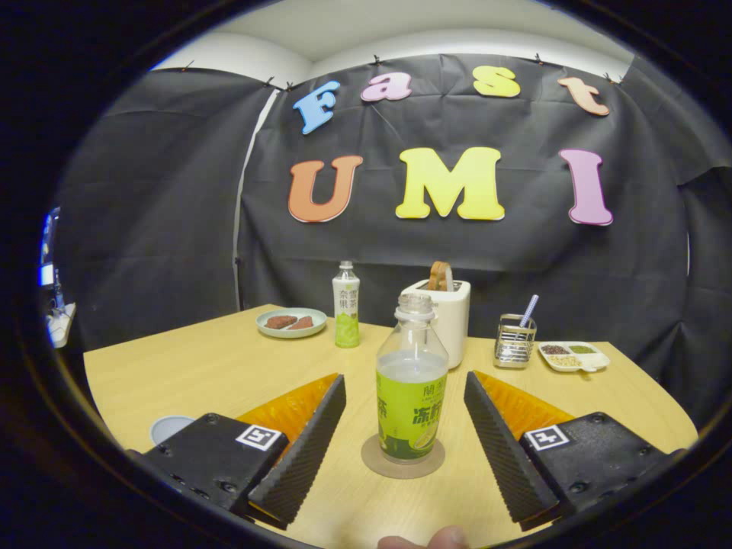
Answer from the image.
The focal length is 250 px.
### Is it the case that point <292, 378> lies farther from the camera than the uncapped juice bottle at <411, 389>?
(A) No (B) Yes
B

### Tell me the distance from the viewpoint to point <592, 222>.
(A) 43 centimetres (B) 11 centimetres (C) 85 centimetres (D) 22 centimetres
A

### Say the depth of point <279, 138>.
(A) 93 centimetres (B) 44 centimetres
A

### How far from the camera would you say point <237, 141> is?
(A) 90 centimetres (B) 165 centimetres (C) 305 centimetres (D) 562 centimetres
A

